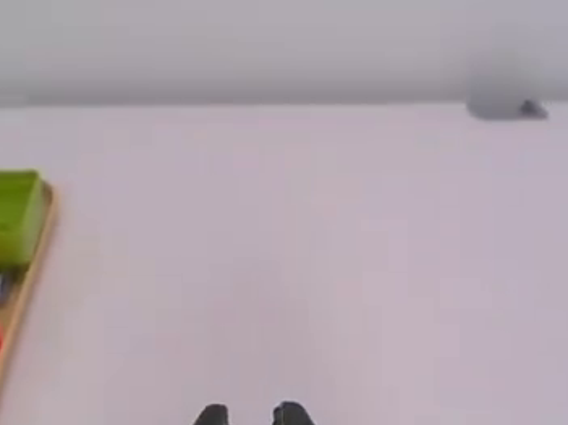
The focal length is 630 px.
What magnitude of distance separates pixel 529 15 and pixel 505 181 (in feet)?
0.57

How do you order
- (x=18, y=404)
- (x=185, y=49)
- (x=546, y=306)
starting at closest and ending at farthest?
1. (x=18, y=404)
2. (x=546, y=306)
3. (x=185, y=49)

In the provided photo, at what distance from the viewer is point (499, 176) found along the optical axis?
0.48m

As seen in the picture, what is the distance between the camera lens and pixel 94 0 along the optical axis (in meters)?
0.51

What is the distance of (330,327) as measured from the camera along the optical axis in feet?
1.14

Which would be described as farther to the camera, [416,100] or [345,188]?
[416,100]

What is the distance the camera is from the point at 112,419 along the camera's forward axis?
293 millimetres

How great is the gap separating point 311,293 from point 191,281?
0.231 ft

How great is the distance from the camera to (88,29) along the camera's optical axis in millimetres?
523

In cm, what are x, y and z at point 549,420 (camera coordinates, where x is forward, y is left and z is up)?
(30.6, -12.6, -9.9)

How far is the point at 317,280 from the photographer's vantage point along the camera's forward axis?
0.38 m

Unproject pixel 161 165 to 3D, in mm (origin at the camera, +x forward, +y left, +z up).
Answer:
(467, 92, 35)

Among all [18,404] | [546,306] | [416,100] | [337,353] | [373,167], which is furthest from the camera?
[416,100]

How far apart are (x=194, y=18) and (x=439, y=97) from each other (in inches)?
9.22

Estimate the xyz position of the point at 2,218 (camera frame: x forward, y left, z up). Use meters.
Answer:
(0.364, 0.167, -0.004)

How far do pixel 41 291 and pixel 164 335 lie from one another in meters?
0.08

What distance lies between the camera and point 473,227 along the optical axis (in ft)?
1.39

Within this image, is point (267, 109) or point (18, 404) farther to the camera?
point (267, 109)

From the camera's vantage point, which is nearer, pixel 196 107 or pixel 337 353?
pixel 337 353

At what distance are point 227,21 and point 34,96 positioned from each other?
0.19m

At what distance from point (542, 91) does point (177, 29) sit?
1.110 feet

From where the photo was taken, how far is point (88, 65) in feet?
1.78

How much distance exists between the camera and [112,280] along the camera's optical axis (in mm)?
368
